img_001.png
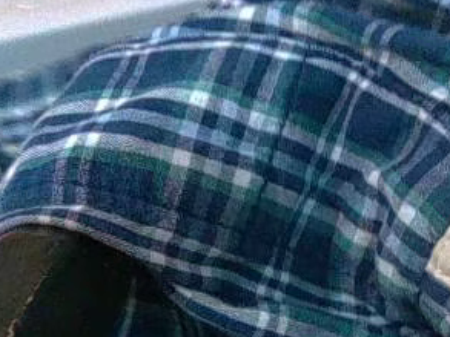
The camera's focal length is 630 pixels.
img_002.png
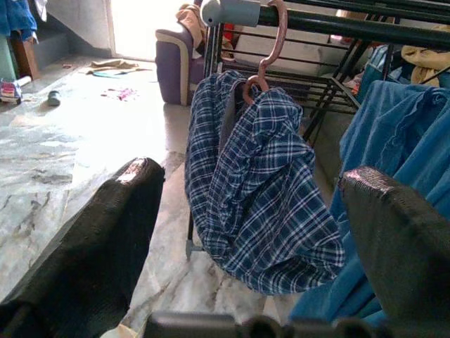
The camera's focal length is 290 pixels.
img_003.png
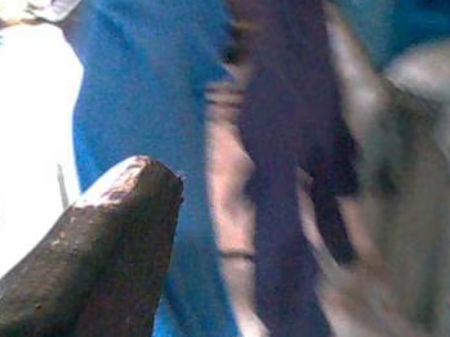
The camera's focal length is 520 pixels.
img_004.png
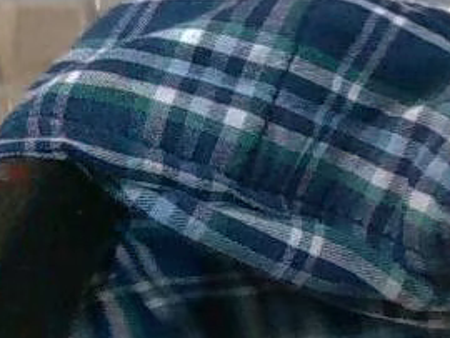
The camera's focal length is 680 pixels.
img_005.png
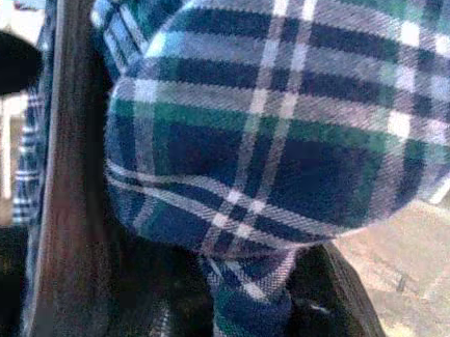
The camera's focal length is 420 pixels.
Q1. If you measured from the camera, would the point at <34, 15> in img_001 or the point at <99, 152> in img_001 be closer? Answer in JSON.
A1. {"value": "point at <99, 152> in img_001"}

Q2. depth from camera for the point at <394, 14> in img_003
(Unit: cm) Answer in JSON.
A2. {"value_cm": 83.9}

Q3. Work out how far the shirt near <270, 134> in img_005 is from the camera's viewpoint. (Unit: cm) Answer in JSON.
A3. {"value_cm": 5.7}

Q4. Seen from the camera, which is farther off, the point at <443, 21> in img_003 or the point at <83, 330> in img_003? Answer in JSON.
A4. {"value": "point at <443, 21> in img_003"}

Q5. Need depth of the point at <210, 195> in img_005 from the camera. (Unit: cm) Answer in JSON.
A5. {"value_cm": 5.9}

